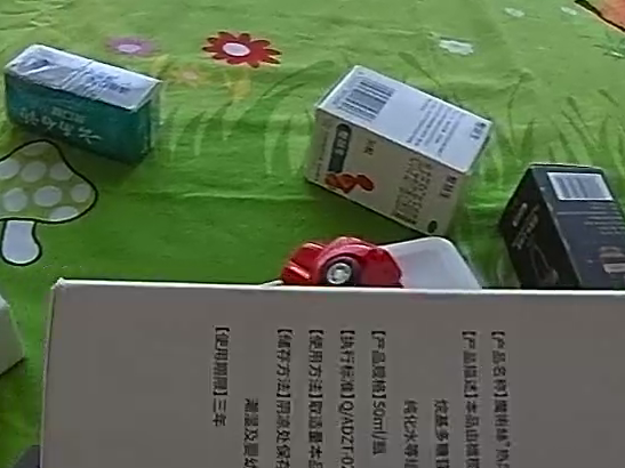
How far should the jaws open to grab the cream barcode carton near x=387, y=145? Around 6.5cm across.
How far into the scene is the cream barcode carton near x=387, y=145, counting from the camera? The cream barcode carton near x=387, y=145 sits about 27.7cm away.
